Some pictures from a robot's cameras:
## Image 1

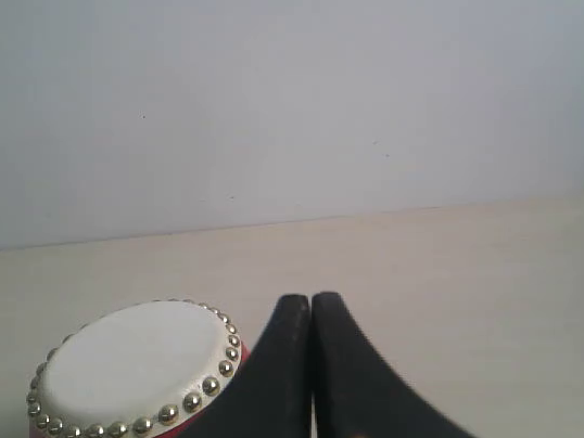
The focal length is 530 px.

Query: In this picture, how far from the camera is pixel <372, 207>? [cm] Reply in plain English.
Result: Pixel <372, 207> has a depth from the camera of 72.3 cm.
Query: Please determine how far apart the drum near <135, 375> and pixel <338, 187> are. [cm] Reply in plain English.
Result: The actual distance between the drum near <135, 375> and pixel <338, 187> is close to 45.0 cm.
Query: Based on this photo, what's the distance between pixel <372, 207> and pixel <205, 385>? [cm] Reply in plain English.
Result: From pixel <372, 207> to pixel <205, 385> it is 46.2 cm.
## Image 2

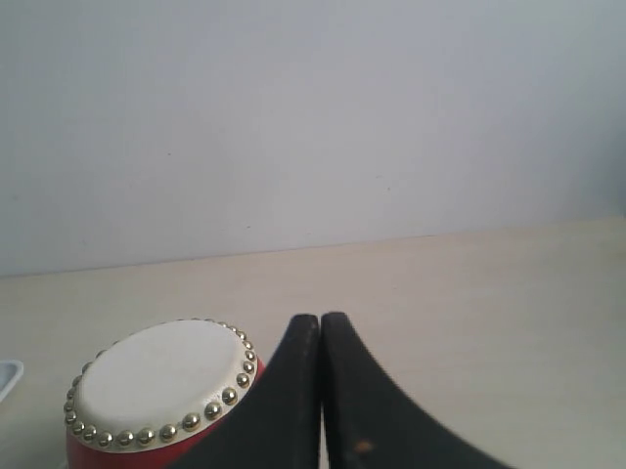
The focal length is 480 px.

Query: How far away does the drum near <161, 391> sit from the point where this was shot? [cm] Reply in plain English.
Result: The drum near <161, 391> has a depth from the camera of 29.4 cm.
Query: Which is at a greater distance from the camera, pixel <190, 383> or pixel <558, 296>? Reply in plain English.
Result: Of pixel <190, 383> and pixel <558, 296>, the one with the larger depth is pixel <558, 296>.
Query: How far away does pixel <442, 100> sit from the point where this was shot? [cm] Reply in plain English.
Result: The z-distance from the camera to pixel <442, 100> is 64.4 cm.
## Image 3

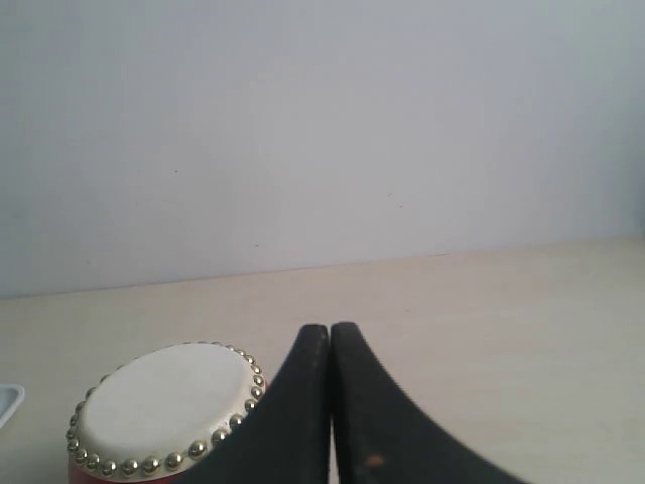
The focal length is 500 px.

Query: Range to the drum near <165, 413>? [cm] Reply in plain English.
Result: Seen from the camera, the drum near <165, 413> lies at a depth of 29.7 cm.
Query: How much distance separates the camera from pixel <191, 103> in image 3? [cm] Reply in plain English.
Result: The distance from the camera to pixel <191, 103> in image 3 is 63.7 cm.
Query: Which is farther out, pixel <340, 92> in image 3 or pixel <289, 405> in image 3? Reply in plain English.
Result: Between pixel <340, 92> in image 3 and pixel <289, 405> in image 3, the one lying at greater depth is pixel <340, 92> in image 3.
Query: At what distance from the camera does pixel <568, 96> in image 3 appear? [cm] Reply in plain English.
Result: Pixel <568, 96> in image 3 lies at roughly 64.3 cm from the camera.
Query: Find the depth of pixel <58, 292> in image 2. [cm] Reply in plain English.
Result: In camera coordinates, pixel <58, 292> in image 2 has a depth of 66.0 cm.
